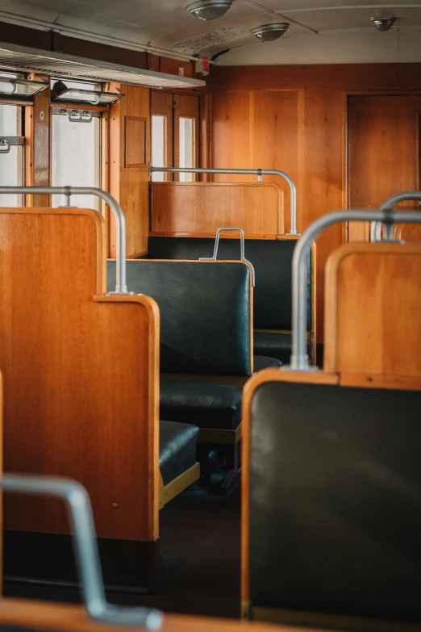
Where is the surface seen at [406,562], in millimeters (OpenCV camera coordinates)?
(446, 560, 2033)

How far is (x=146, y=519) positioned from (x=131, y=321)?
0.69 m

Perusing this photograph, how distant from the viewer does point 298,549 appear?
210 centimetres

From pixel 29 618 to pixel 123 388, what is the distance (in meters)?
2.00

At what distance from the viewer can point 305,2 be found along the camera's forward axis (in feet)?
21.6

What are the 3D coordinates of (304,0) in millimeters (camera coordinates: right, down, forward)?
(688, -2309, 6535)

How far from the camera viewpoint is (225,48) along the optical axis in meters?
8.31

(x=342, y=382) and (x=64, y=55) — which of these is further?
(x=64, y=55)

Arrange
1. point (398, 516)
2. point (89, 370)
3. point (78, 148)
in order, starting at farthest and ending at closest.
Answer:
point (78, 148)
point (89, 370)
point (398, 516)

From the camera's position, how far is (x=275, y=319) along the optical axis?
6.17 metres

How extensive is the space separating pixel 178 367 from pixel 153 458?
160cm

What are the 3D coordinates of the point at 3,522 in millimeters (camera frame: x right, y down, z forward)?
(-756, 755, 3264)

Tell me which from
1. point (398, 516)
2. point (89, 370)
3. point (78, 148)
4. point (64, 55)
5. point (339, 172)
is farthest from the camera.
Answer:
point (339, 172)

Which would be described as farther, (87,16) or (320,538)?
(87,16)

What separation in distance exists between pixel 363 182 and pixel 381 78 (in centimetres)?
97

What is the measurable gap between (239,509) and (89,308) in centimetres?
142

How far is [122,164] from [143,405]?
3872mm

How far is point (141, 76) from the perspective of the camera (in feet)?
20.9

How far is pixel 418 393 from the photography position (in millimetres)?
2072

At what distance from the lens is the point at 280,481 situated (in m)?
2.13

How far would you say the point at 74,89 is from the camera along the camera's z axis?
237 inches

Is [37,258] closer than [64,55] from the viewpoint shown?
Yes

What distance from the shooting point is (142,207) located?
698 centimetres
